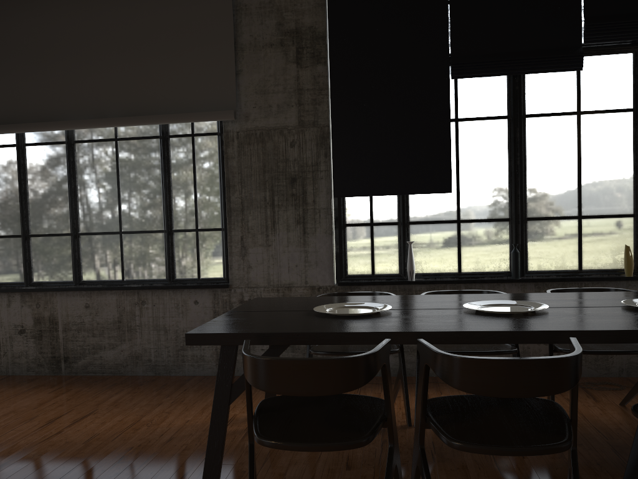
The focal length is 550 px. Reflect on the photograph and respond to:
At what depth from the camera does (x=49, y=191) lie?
20.6ft

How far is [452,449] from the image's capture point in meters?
3.83

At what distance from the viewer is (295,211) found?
5827mm

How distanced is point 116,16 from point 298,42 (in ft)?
6.56

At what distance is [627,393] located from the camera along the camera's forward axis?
495cm

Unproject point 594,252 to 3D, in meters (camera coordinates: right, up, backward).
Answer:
(2.77, 0.04, -5.55)

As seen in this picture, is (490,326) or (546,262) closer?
(490,326)

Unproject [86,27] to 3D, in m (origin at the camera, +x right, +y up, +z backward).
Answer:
(-2.51, 2.48, -5.98)

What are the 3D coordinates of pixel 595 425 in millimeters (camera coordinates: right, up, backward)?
(2114, -1279, -4216)

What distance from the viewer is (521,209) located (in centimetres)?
559

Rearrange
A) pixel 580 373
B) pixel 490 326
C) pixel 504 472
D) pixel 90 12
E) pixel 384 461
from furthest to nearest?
pixel 90 12
pixel 384 461
pixel 504 472
pixel 490 326
pixel 580 373

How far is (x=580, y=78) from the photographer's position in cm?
548

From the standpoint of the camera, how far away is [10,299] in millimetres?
6317

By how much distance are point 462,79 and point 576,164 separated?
142 cm

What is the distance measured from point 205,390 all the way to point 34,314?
234 cm

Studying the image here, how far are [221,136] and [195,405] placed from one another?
2807 mm

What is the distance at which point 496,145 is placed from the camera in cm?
562

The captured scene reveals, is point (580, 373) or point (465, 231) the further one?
point (465, 231)

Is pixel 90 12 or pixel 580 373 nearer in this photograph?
pixel 580 373

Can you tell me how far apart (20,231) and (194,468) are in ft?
13.5

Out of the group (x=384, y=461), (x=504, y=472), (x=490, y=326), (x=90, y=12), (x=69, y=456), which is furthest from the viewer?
(x=90, y=12)

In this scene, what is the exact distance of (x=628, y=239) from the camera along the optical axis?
5.50 m

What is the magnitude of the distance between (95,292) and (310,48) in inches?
139
